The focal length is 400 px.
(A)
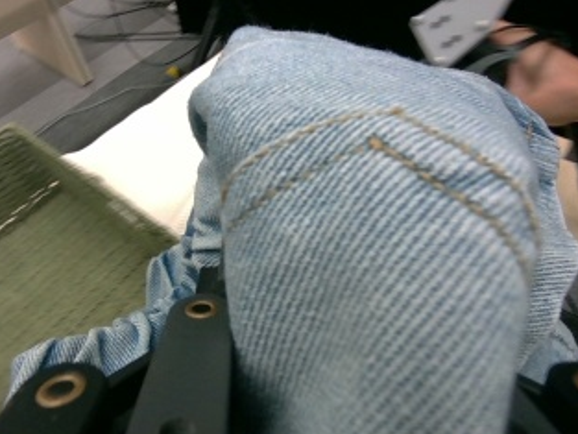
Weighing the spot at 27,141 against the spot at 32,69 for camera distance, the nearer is the spot at 27,141.
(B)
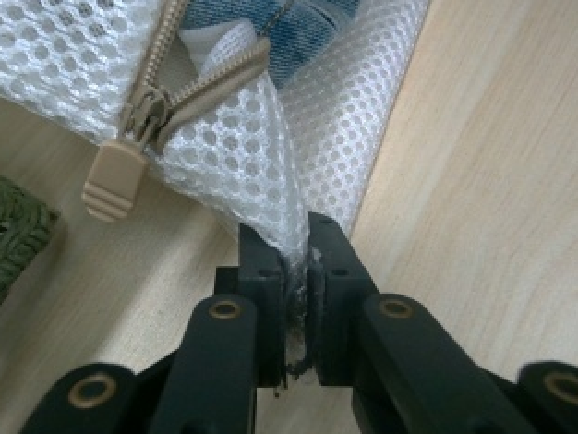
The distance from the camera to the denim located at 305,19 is 11 centimeters.
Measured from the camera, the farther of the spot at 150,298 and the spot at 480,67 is the spot at 480,67.
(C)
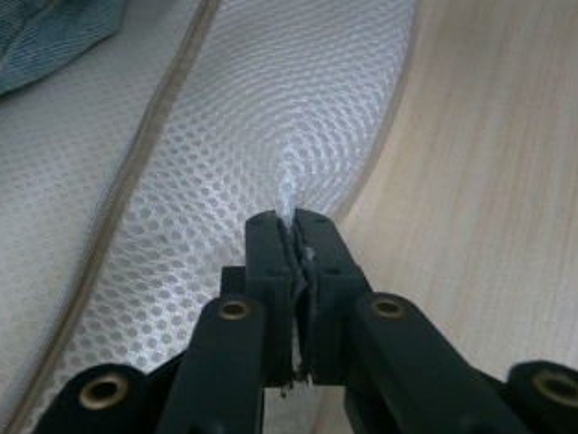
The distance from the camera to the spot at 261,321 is 6 centimeters.
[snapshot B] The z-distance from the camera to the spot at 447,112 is 14 centimeters.
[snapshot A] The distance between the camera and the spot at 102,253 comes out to 46 centimeters.
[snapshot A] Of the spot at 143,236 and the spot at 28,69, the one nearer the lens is the spot at 143,236.
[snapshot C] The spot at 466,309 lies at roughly 11 centimeters from the camera.
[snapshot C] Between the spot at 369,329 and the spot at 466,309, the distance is 6 centimeters.
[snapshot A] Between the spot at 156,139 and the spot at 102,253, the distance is 21 centimeters.
